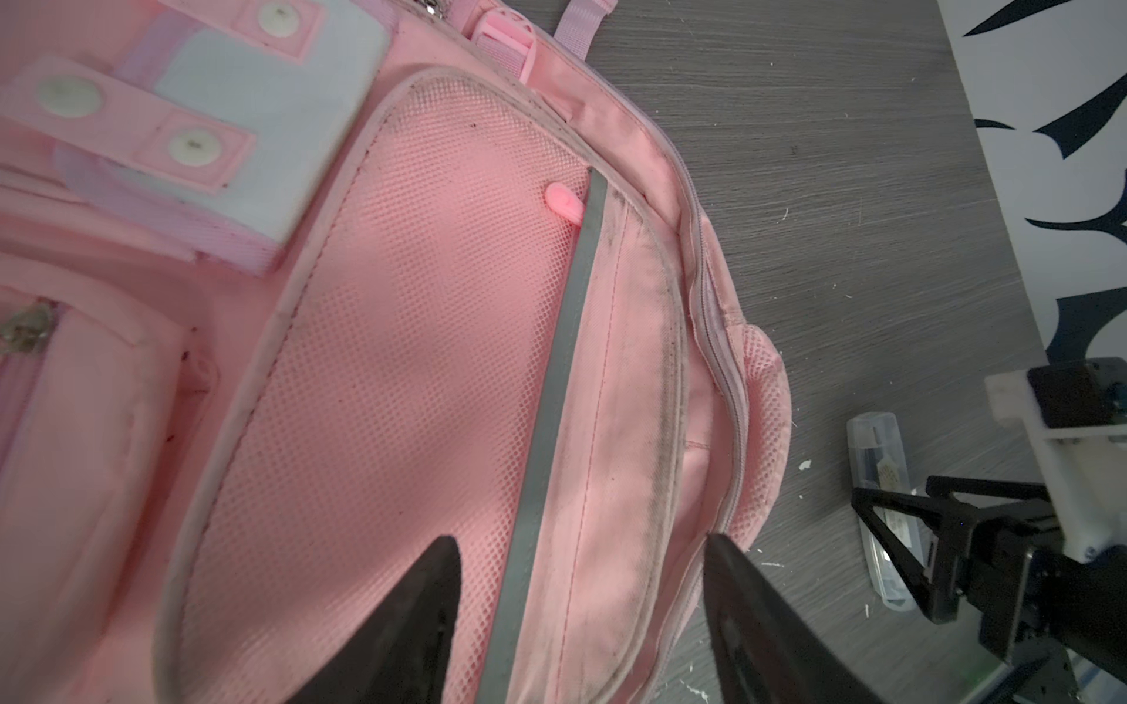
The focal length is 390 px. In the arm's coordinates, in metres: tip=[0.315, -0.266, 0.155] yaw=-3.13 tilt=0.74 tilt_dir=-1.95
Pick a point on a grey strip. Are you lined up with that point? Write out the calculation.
Grey strip: at (542, 450)
Spot straight below the gripper: (523, 520)
Gap right in the picture ≈ 0.007 m
Gap up in the picture ≈ 0.022 m
Picture right, in the arm's axes = (cos(yaw), sin(yaw)) = (cos(-3.13), sin(-3.13)) = (-1.000, -0.012)
Picture up, in the arm's axes = (-sin(yaw), cos(yaw)) = (0.012, -1.000)
Move = gap right * picture right + gap up * picture up = 0.007 * (-1.000, -0.012) + 0.022 * (0.012, -1.000) = (-0.007, -0.022) m
Goal = tip + move = (0.315, -0.266) + (-0.007, -0.022) = (0.308, -0.288) m
Distance to move = sqrt((-0.007)^2 + (-0.022)^2) = 0.023 m
Lined up (within 0.02 m)? 0.023 >= 0.02, so no
